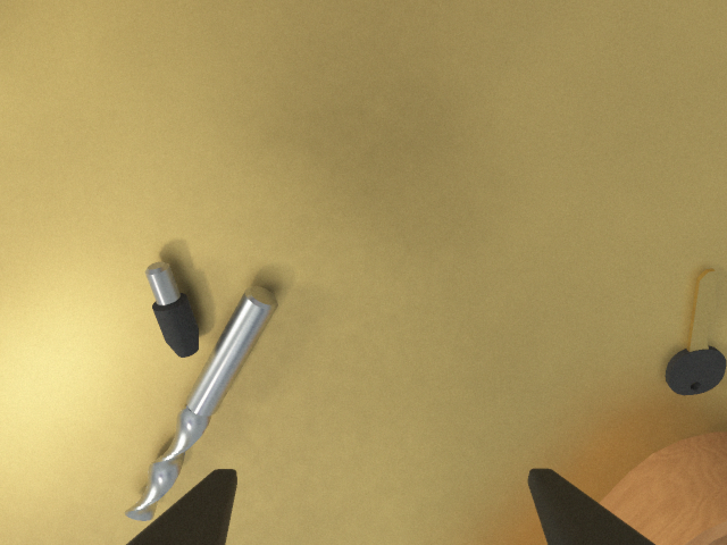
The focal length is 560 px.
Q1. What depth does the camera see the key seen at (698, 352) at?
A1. Roughly 21.3 cm

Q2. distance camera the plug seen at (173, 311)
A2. Roughly 18.6 cm

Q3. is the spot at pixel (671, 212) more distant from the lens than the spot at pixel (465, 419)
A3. No

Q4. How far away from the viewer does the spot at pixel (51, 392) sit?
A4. Roughly 21.3 cm

